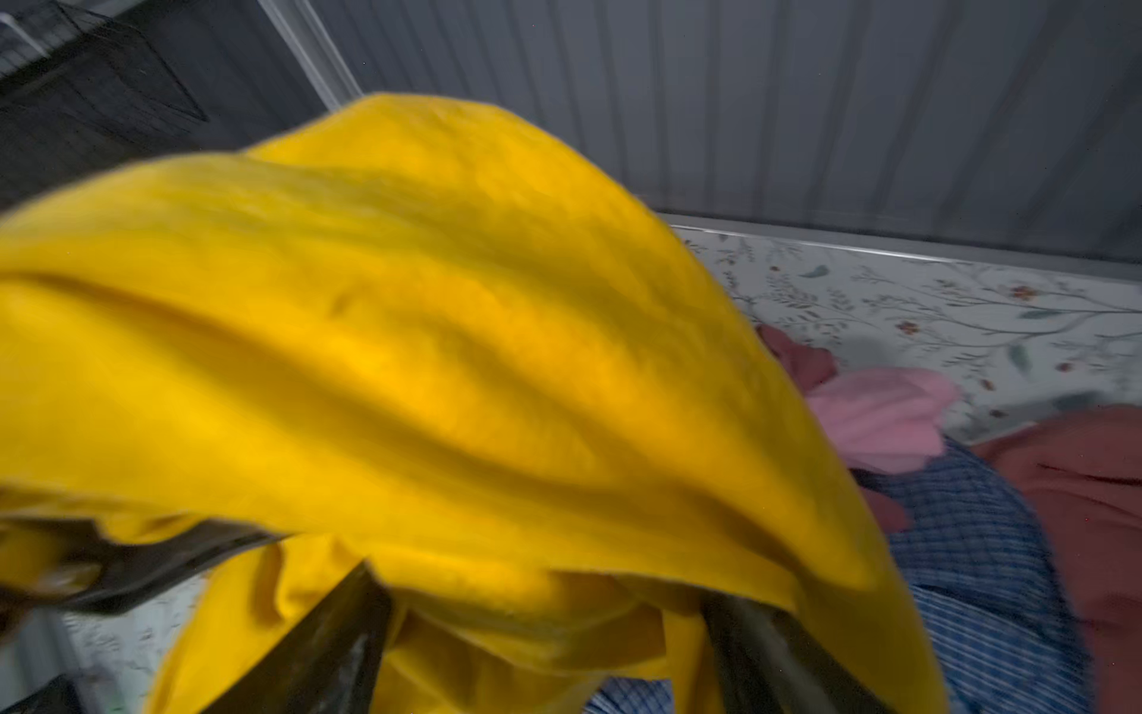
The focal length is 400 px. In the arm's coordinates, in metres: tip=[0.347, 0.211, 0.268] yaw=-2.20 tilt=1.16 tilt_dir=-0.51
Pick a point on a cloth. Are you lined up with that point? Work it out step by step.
Cloth: at (375, 338)
Going straight down, the gripper lands at: (646, 652)
Error right in the picture ≈ -0.006 m
Error up in the picture ≈ 0.017 m
Picture right, in the arm's axes = (cos(yaw), sin(yaw)) = (cos(-2.20), sin(-2.20)) = (-0.589, -0.808)
Picture up, in the arm's axes = (-sin(yaw), cos(yaw)) = (0.808, -0.589)
Move = error right × picture right + error up × picture up = -0.006 × (-0.589, -0.808) + 0.017 × (0.808, -0.589) = (0.017, -0.005) m
Target = tip + move = (0.347, 0.211) + (0.017, -0.005) = (0.364, 0.206) m
Length of the move = √(0.017² + (-0.005)²) = 0.018 m
Lined up (within 0.02 m)? 0.018 < 0.02, so yes
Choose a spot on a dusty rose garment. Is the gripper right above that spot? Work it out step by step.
Dusty rose garment: at (878, 410)
Going straight down, the gripper lands at: (646, 652)
Error right in the picture ≈ 0.148 m
Error up in the picture ≈ 0.088 m
Picture right, in the arm's axes = (cos(yaw), sin(yaw)) = (cos(-2.20), sin(-2.20)) = (-0.589, -0.808)
Picture up, in the arm's axes = (-sin(yaw), cos(yaw)) = (0.808, -0.589)
Move = error right × picture right + error up × picture up = 0.148 × (-0.589, -0.808) + 0.088 × (0.808, -0.589) = (-0.016, -0.171) m
Target = tip + move = (0.347, 0.211) + (-0.016, -0.171) = (0.331, 0.040) m
Length of the move = √((-0.016)² + (-0.171)²) = 0.172 m
Lined up (within 0.02 m)? 0.172 ≥ 0.02, so no
